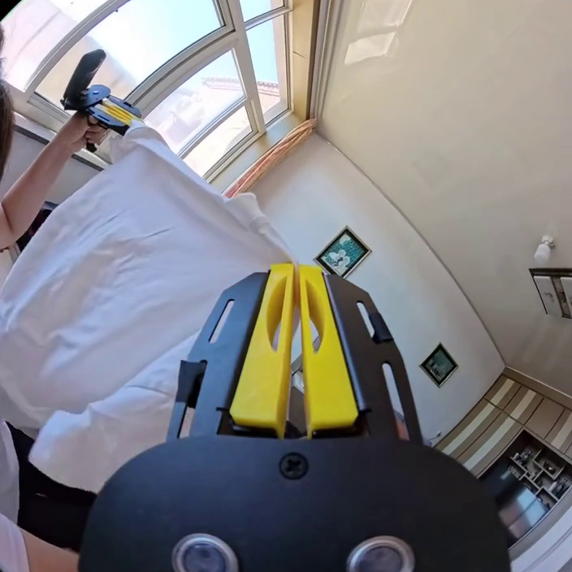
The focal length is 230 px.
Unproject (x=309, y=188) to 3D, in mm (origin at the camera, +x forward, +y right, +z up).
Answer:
(2556, 263, 1148)

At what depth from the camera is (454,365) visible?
2489mm

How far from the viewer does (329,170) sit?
2.527 m

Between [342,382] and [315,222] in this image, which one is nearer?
[342,382]

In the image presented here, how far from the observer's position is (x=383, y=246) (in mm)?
2511

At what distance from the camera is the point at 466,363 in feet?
8.177

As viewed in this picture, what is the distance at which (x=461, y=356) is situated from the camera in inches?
98.11

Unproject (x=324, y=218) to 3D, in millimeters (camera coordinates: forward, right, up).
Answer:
(2568, 442, 783)

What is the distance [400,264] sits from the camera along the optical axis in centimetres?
249.7

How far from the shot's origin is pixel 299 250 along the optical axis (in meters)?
2.556

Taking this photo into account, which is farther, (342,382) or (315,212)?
(315,212)

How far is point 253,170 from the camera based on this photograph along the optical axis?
2350mm

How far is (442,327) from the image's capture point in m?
2.487

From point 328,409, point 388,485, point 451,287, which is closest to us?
point 388,485

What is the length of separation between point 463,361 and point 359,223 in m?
2.416

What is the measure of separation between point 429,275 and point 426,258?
0.701 ft

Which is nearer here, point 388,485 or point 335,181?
point 388,485

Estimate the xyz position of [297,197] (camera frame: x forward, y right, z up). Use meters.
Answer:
(2.574, 0.130, 1.037)

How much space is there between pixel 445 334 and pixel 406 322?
64.5cm

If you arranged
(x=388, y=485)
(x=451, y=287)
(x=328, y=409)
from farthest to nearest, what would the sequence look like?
(x=451, y=287) > (x=328, y=409) > (x=388, y=485)

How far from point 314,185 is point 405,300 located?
174.8 centimetres

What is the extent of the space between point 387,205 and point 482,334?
2289 mm

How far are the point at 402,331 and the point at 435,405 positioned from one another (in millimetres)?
1337
